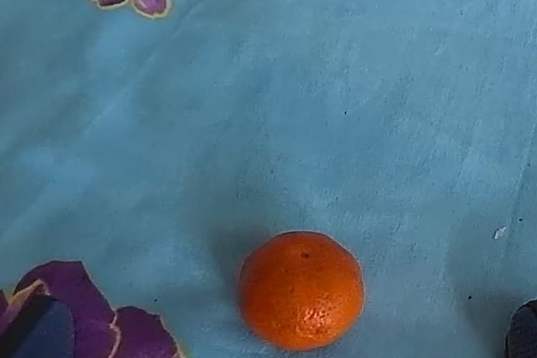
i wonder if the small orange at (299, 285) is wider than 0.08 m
No.

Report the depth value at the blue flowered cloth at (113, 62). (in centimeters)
19.6

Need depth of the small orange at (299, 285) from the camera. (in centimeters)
13.4

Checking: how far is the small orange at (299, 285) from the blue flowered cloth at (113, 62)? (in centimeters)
11.7

